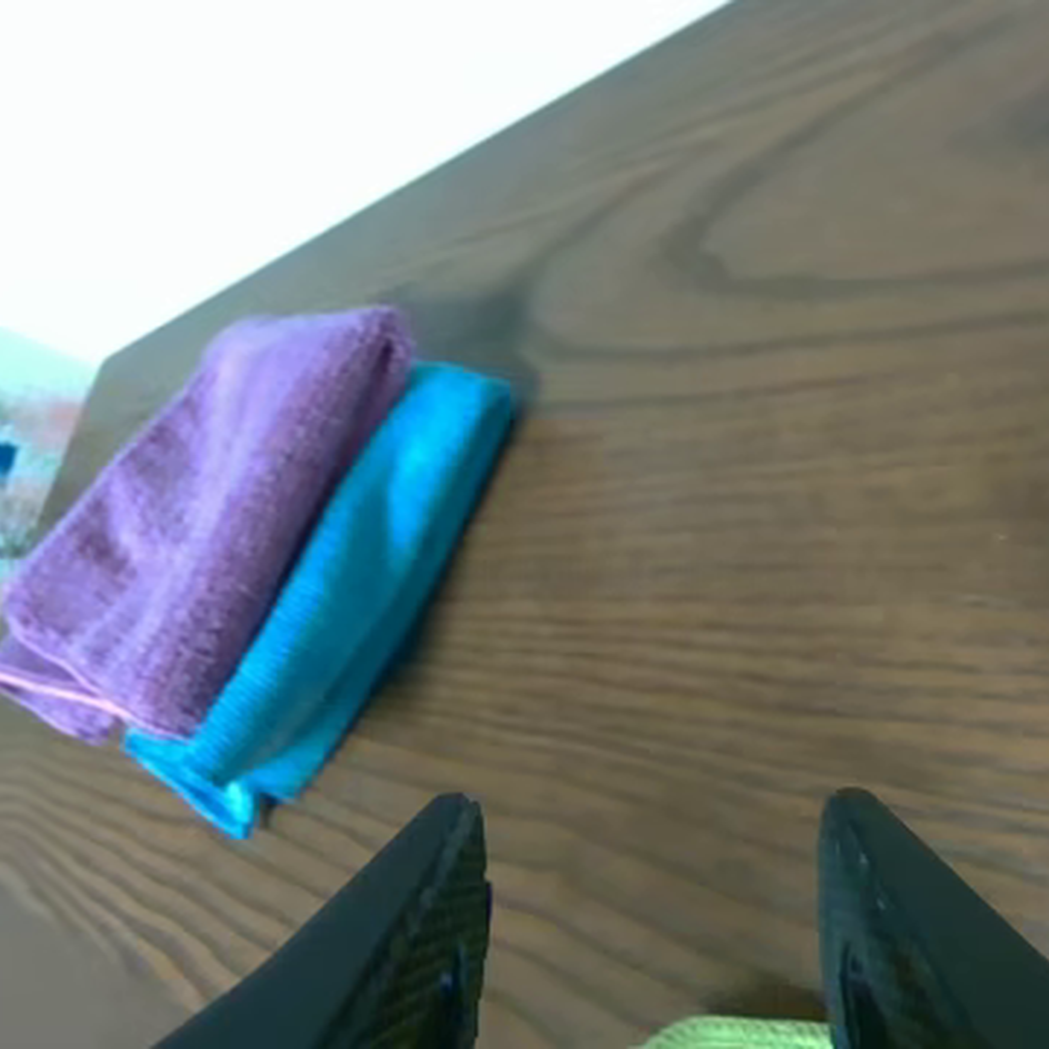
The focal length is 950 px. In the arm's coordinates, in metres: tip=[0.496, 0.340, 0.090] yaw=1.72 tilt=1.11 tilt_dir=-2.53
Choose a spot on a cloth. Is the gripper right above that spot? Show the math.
Cloth: pixel (141, 595)
Spot straight below the gripper: (1024, 936)
Error right in the image: about -0.224 m
Error up in the image: about 0.102 m
Image right, in the arm's axes = (cos(yaw), sin(yaw)) = (cos(1.72), sin(1.72)) = (-0.149, 0.989)
Image up, in the arm's axes = (-sin(yaw), cos(yaw)) = (-0.989, -0.149)
Move = error right * image right + error up * image up = -0.224 * (-0.149, 0.989) + 0.102 * (-0.989, -0.149) = (-0.068, -0.237) m
New position = tip + move = (0.496, 0.340) + (-0.068, -0.237) = (0.428, 0.103) m
Length of the move = sqrt((-0.068)^2 + (-0.237)^2) = 0.247 m
Lined up (within 0.02 m)? 0.247 >= 0.02, so no
